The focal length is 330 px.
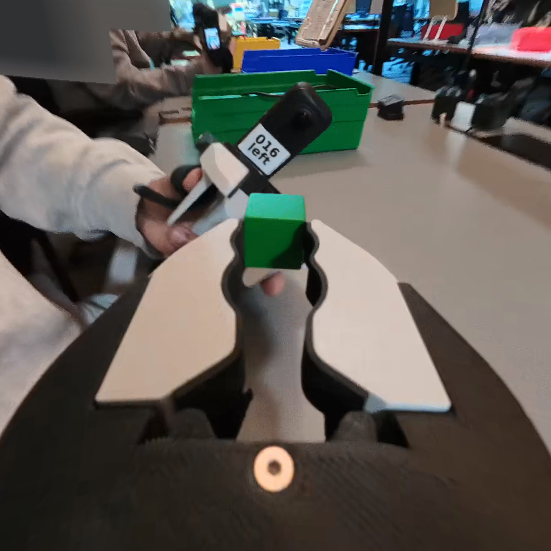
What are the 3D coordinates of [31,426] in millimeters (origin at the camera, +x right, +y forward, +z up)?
(-44, 62, -26)

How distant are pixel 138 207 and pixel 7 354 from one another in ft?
0.477

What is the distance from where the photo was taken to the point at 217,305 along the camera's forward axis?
87mm

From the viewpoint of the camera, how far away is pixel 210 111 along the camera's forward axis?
458mm

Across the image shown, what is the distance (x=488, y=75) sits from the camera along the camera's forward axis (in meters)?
1.950

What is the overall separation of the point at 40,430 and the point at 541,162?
2.196 feet

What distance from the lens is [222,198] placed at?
0.687 feet

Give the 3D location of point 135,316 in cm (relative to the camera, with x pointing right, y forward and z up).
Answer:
(-3.5, 8.4, -0.9)

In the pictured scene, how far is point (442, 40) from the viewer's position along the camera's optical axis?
7.843ft

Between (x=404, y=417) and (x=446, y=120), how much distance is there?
81.0 cm

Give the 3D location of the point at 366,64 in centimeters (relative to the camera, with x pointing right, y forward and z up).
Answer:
(124.5, 419.6, 293.1)

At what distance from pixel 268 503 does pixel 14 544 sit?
0.033m

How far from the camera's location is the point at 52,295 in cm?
35.3

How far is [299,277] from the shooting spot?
30.6cm

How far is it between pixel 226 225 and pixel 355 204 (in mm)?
321

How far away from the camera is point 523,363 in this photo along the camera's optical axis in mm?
233

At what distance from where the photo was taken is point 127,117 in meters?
0.905

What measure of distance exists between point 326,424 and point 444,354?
14.2cm
